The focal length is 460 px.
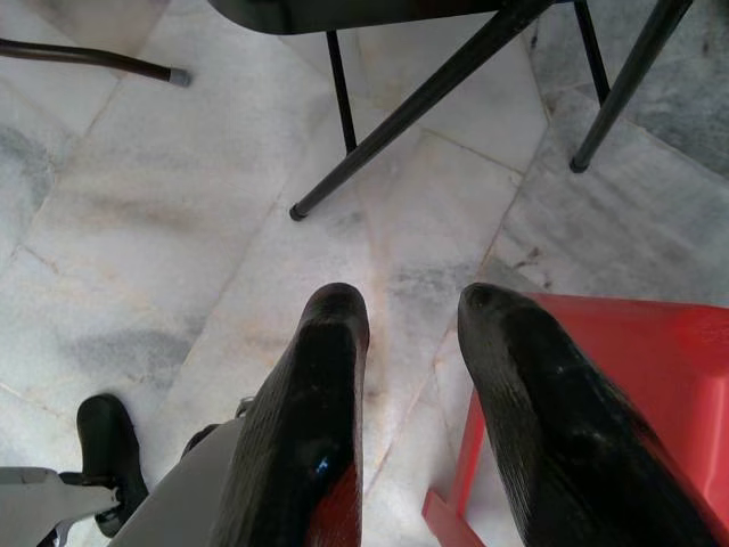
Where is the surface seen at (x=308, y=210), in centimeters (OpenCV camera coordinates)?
(-8.0, -8.0, 63.1)

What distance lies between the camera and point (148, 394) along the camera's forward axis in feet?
2.103

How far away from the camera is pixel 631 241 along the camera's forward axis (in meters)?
0.668

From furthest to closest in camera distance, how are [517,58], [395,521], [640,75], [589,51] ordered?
1. [517,58]
2. [395,521]
3. [589,51]
4. [640,75]

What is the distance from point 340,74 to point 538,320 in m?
0.509

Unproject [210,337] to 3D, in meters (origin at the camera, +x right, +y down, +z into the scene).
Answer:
(-0.221, 0.097, 0.650)

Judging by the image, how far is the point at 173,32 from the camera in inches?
28.08

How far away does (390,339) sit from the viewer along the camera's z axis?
2.130 ft

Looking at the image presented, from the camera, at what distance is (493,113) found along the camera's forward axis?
68.8cm

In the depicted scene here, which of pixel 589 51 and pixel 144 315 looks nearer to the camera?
pixel 589 51

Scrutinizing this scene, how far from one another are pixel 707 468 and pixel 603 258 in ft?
1.653

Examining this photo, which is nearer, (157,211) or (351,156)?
(351,156)

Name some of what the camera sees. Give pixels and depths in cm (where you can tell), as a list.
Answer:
- pale marble floor (172,229): 67.0 cm
- red plastic stool (637,398)

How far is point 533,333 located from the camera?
72 millimetres

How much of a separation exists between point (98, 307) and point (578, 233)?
2.300 ft

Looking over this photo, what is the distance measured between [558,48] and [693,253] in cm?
36.4

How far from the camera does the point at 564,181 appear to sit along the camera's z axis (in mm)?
677

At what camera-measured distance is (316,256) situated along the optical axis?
0.662 metres
